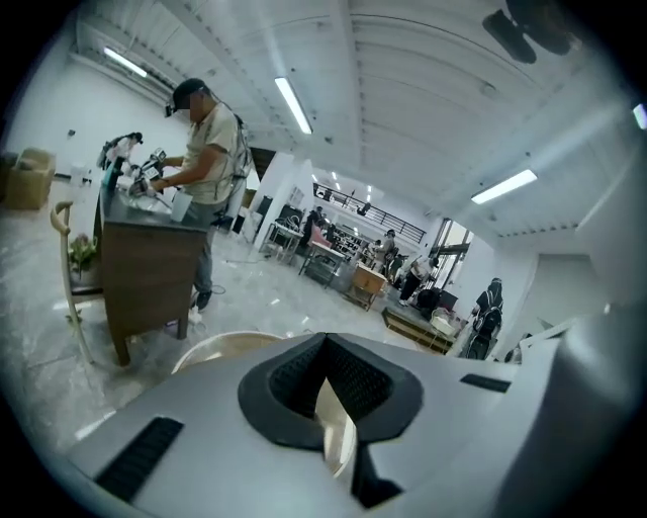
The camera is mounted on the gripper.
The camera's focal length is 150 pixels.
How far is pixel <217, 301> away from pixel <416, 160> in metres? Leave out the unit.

3.4

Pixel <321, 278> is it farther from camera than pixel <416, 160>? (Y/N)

Y

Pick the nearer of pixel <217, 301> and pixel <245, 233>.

pixel <217, 301>

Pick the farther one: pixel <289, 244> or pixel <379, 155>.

pixel <289, 244>

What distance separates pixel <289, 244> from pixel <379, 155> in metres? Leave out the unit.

2.6

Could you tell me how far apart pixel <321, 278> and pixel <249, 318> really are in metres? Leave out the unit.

2.2

